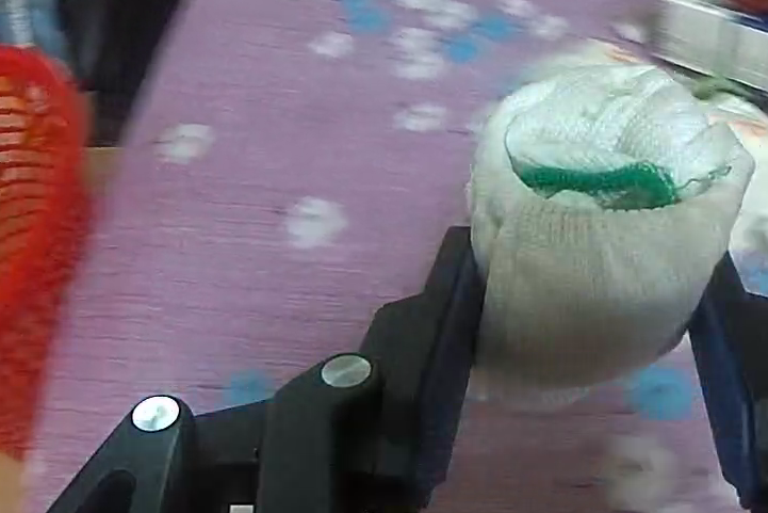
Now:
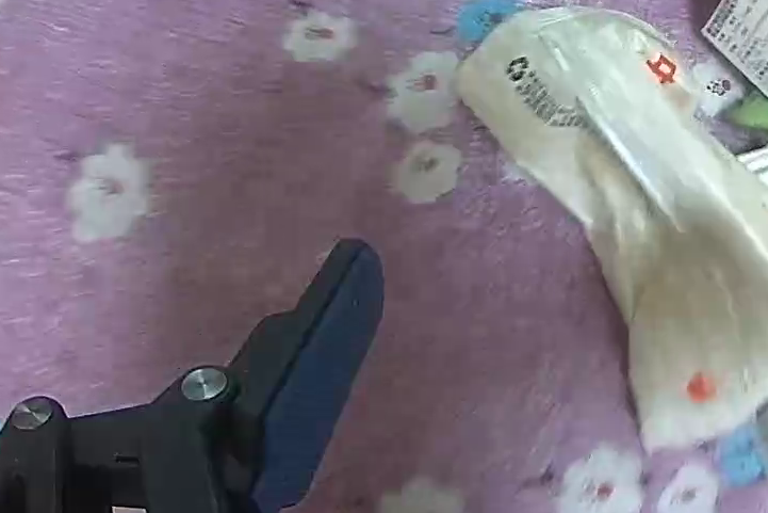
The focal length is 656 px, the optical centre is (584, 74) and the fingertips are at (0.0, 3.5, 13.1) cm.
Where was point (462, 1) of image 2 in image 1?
[504, 79]
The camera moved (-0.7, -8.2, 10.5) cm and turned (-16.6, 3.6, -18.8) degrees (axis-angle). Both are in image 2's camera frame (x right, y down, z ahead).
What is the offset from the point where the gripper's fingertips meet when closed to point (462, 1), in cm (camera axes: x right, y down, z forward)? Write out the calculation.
Same point in image 1: (504, 79)
Lens distortion: small
Without the rotation = (504, 79) rotated by (16.6, -3.6, 18.8) degrees = (493, -149)
Parallax in y = -149 - 1 = -150 px
Pixels from centre = -149 - 74 = -223 px
Depth = (focal length * move down - pixels from centre * move ahead) / parallax = (656 * (-8.2) - (-223) * 10.5) / (-150) = (-5379.2 - (-2341.5)) / (-150) = -3037.7 / (-150) = 20.3 cm
Right of the camera = (x - centre x) * depth / focal length = (462 - 584) * 20.3 / 656 = -3.8 cm
Down from the camera = (y - centre y) * depth / focal length = (1 - 74) * 20.3 / 656 = -2.3 cm
Offset = (right, down, depth) - fingertips = (-3.8, -2.3, 20.3) - (0.0, 3.5, 13.1) = (-3.8, -5.8, 7.2) cm
Between the fingers? no
